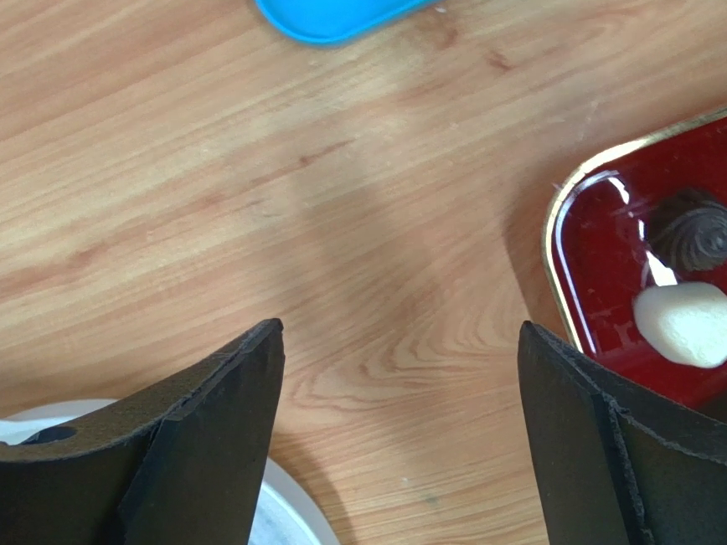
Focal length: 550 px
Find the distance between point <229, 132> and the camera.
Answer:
0.199 m
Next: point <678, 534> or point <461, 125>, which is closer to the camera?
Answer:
point <678, 534>
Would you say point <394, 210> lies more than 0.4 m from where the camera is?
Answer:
no
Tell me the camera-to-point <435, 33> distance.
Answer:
0.185 m
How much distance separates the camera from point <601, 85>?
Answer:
0.183 m
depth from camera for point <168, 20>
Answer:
0.193 m
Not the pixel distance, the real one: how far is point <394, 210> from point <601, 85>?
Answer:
0.085 m
